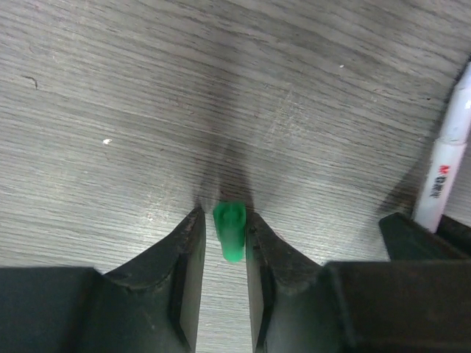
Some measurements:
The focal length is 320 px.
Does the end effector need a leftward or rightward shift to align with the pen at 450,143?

Right

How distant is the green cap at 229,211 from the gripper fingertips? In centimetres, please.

0.7 cm

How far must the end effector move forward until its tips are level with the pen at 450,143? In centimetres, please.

0.6 cm

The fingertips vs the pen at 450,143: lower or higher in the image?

Lower

